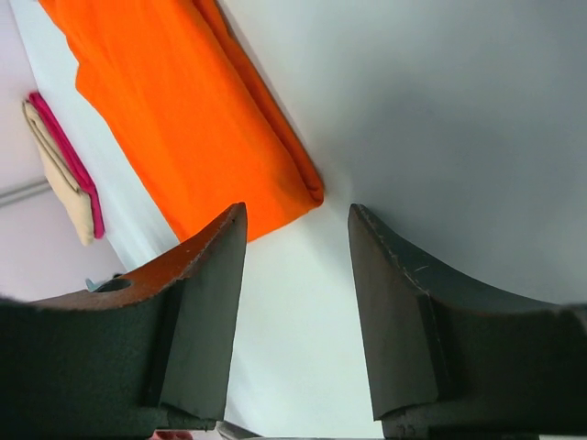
Work out which of pixel (465,260) and pixel (475,16) is closer to the camera.

Pixel (475,16), it seems.

Work out which of pixel (302,368) and pixel (136,60) is closer to the camera.

Pixel (136,60), it seems.

Work out which of pixel (142,362) and pixel (411,174) is closer to the camera.

Pixel (142,362), it seems.

Checking: how far is pixel (570,295) from my camera right now?

Around 8.9 cm.

So how far is pixel (570,295) from pixel (465,260)?

Looks like 2.7 cm.

For the log: distance between pixel (475,16) and pixel (136,60)?

The distance is about 18.9 cm.

